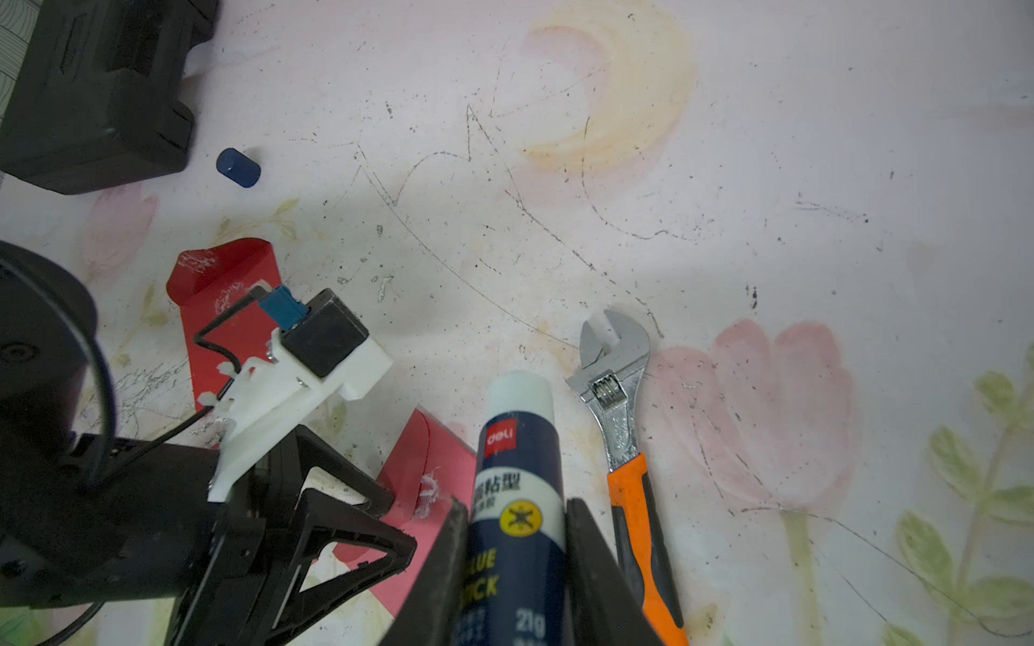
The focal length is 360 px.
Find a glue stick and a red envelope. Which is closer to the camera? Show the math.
Glue stick: at (511, 613), depth ≈ 6.3 cm
Red envelope: at (213, 276), depth ≈ 33.2 cm
Comparison: 6.3 < 33.2
Closer to the camera: glue stick
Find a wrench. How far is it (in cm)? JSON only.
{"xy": [608, 378], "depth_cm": 22.3}
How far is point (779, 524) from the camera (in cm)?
19.6
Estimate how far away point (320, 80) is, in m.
0.36
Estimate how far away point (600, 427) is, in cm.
22.1
